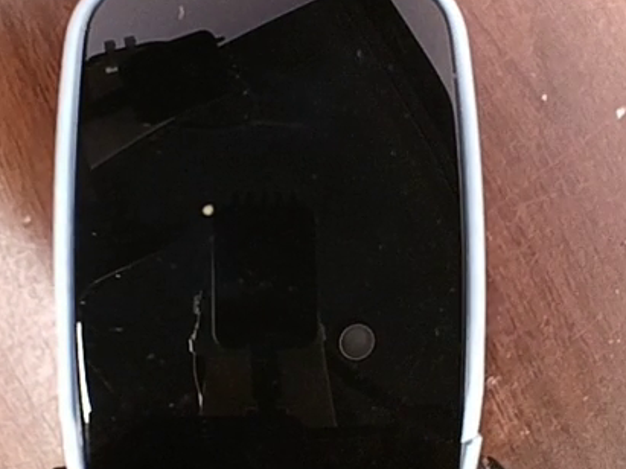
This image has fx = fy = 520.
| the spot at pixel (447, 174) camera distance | 3.7 inches |
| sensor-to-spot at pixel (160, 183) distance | 3.5 inches |
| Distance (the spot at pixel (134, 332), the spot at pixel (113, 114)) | 1.5 inches |
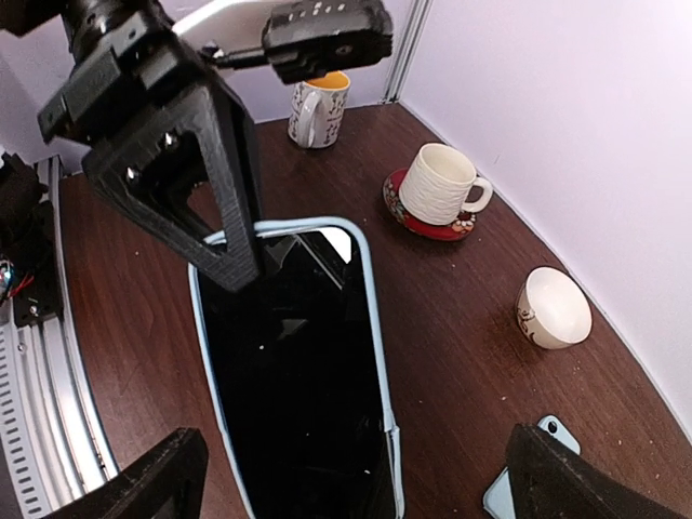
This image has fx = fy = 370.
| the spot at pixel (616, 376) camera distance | 18.0 inches |
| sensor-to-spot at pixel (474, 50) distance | 23.9 inches |
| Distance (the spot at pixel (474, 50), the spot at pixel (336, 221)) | 25.8 inches |
